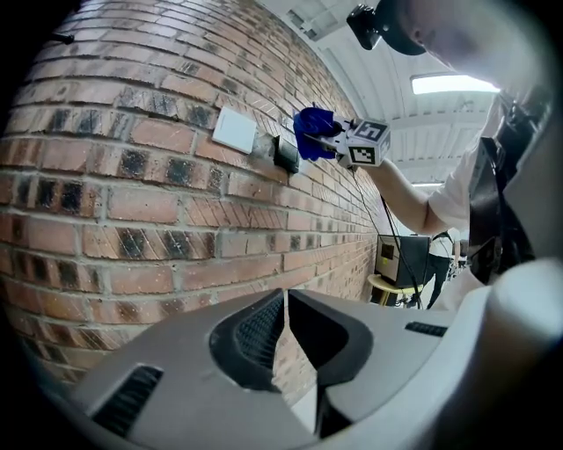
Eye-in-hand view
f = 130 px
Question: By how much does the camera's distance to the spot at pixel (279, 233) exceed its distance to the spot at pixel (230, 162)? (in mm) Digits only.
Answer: 103

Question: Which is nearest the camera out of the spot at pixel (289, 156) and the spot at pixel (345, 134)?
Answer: spot at pixel (345, 134)

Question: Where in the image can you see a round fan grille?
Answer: No round fan grille in this image

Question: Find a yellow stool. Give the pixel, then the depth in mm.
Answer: (390, 286), 1023mm

